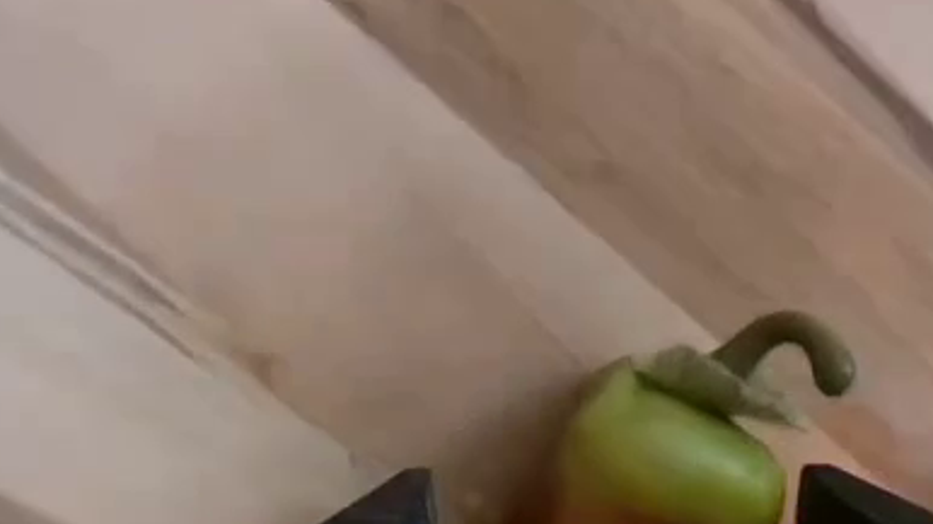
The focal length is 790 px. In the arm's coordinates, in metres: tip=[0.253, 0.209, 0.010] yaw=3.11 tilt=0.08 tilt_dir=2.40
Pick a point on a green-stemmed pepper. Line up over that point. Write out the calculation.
Green-stemmed pepper: at (644, 508)
Where the gripper would land: (635, 496)
Gap right in the image ≈ 0.000 m
Gap up in the image ≈ 0.003 m
Image right, in the arm's axes = (cos(yaw), sin(yaw)) = (cos(3.11), sin(3.11)) = (-1.000, 0.032)
Image up, in the arm's axes = (-sin(yaw), cos(yaw)) = (-0.032, -1.000)
Move = gap right · image right + gap up · image up = 0.000 · (-1.000, 0.032) + 0.003 · (-0.032, -1.000) = (0.000, -0.003) m
New position = tip + move = (0.253, 0.209) + (0.000, -0.003) = (0.253, 0.206) m
Distance to move = √(0.000² + (-0.003)²) = 0.003 m
Lined up already (within 0.02 m)? 0.003 < 0.02, so yes
